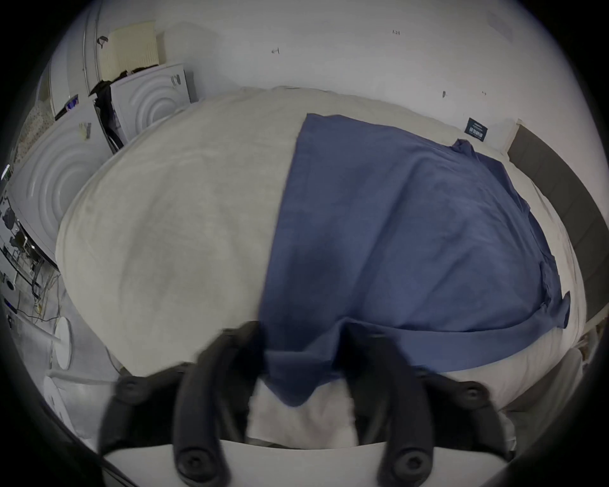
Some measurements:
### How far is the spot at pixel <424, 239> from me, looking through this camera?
Roughly 163 millimeters from the viewpoint.

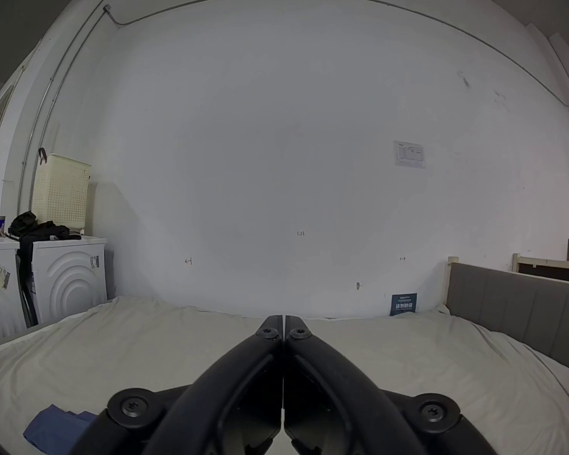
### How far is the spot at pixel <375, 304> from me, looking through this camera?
Roughly 1159 millimeters from the viewpoint.

